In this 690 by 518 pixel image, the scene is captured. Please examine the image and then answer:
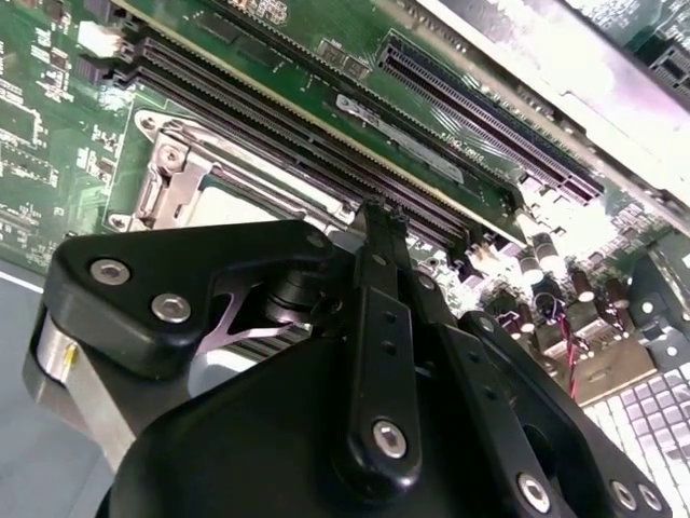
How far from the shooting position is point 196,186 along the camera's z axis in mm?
163

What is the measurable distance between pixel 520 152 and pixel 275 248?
8.8 cm

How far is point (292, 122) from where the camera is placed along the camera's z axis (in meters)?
0.146

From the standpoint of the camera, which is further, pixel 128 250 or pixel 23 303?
pixel 23 303

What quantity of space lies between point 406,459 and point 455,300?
0.146 metres

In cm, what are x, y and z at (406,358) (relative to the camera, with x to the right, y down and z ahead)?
(1.2, 1.9, 8.1)

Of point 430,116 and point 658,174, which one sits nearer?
point 658,174

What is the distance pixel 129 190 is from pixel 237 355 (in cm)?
11.4

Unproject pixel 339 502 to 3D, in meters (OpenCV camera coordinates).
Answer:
(-0.001, 0.033, 0.058)

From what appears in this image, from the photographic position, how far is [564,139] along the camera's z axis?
0.070m

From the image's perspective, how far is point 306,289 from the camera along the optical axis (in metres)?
0.109

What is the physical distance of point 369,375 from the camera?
0.072m

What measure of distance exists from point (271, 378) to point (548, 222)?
137 mm

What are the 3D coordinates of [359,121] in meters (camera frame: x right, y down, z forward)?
(0.005, -0.040, 0.125)

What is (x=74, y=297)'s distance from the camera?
6.7 cm

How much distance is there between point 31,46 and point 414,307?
0.151 m

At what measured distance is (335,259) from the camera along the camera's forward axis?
0.383 ft

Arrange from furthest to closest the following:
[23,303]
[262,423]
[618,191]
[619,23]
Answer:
1. [23,303]
2. [618,191]
3. [619,23]
4. [262,423]

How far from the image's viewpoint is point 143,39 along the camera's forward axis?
0.129m

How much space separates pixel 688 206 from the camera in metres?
0.077

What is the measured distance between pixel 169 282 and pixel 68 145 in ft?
0.412

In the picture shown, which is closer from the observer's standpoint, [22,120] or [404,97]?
[404,97]

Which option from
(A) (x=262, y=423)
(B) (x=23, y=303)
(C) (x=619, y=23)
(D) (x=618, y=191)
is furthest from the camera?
(B) (x=23, y=303)
